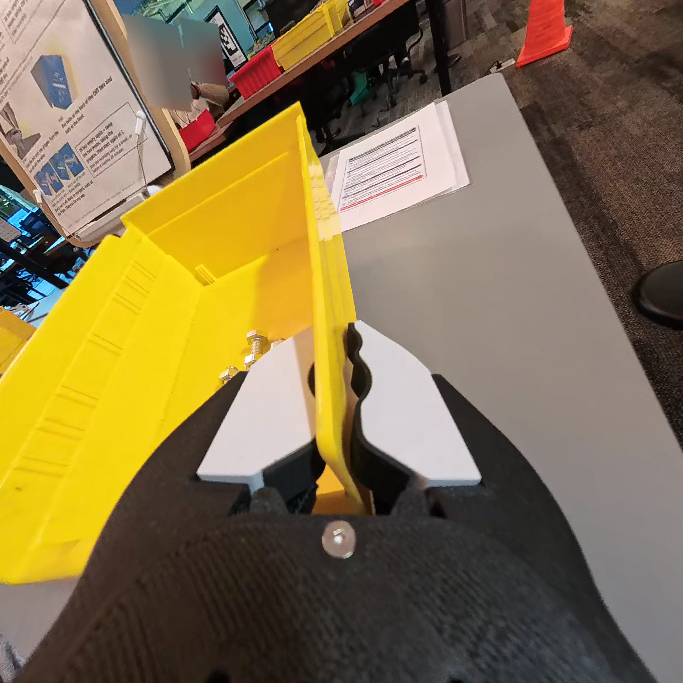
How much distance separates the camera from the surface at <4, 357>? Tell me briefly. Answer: Close to 22.5 in.
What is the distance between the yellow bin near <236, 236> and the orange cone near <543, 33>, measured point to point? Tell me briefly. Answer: Just about 112.8 in.
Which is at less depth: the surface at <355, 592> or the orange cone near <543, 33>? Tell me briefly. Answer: The surface at <355, 592>, I think.
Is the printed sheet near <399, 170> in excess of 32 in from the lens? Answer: no
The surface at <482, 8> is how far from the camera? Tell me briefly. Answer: It's about 128.8 in away.
